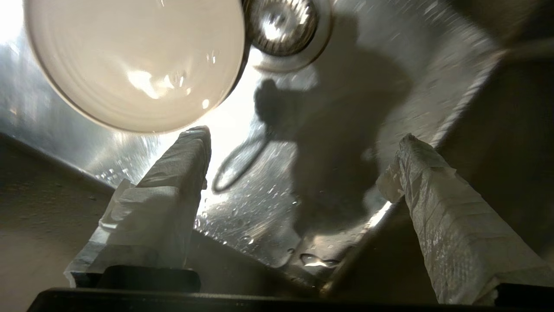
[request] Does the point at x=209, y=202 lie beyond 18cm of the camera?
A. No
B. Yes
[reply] B
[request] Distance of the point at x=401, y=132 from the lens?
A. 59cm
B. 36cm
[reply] B
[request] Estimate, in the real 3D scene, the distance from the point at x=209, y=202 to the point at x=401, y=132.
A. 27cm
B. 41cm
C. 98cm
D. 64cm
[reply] A
